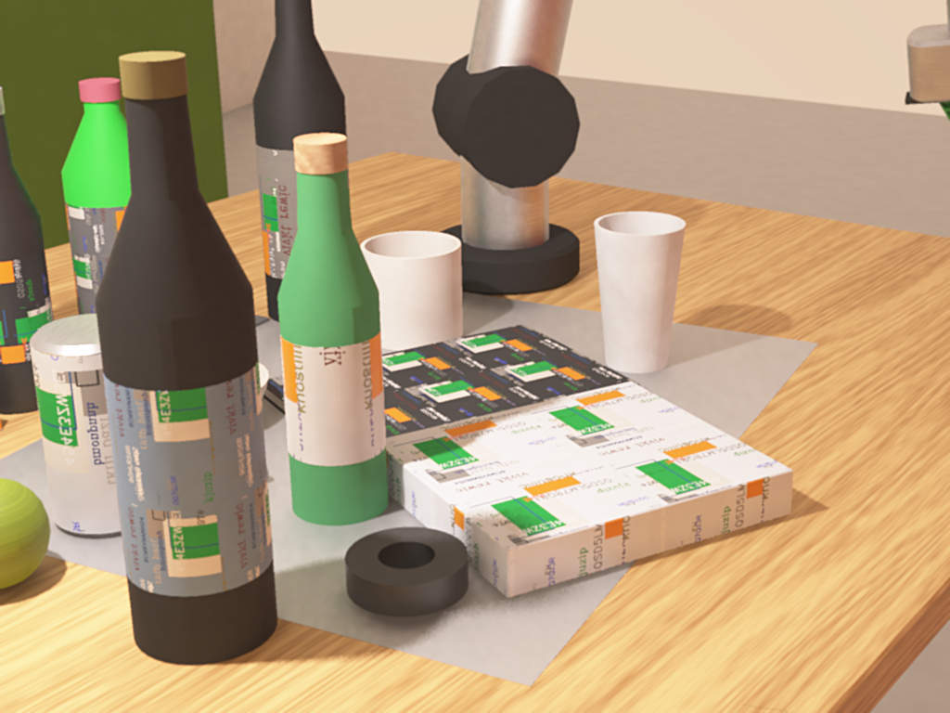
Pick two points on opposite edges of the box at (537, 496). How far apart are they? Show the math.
Actual span ≈ 21.0 cm
Edge pixels: (422, 523), (751, 447)
Apparent span = √((751 - 422)² + (523 - 447)²) = 338 px
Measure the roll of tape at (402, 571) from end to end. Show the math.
Actual span ≈ 6.7 cm
Edge pixels: (345, 571), (468, 571)
Apparent span = 468 - 345 = 123 px
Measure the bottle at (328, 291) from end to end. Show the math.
Actual span ≈ 23.5 cm
Edge pixels: (321, 134), (339, 525)
Apparent span = √((339 - 321)² + (525 - 134)²) = 391 px
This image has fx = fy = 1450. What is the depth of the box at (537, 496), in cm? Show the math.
Depth = focal length × actual span / apparent span = 1450 × 21.0 / 338 = 90.1 cm
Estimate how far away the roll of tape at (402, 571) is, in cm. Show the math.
Depth = focal length × actual span / apparent span = 1450 × 6.7 / 123 = 79.0 cm
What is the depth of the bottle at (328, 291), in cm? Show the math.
Depth = focal length × actual span / apparent span = 1450 × 23.5 / 391 = 87.1 cm
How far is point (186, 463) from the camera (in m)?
0.699
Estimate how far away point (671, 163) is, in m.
4.613
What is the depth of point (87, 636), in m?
0.767
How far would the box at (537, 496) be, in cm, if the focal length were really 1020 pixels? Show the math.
Depth = focal length × actual span / apparent span = 1020 × 21.0 / 338 = 63.4 cm
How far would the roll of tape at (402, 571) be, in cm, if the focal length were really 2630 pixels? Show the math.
Depth = focal length × actual span / apparent span = 2630 × 6.7 / 123 = 143.3 cm
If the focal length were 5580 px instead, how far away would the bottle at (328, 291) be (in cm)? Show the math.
Depth = focal length × actual span / apparent span = 5580 × 23.5 / 391 = 335.4 cm
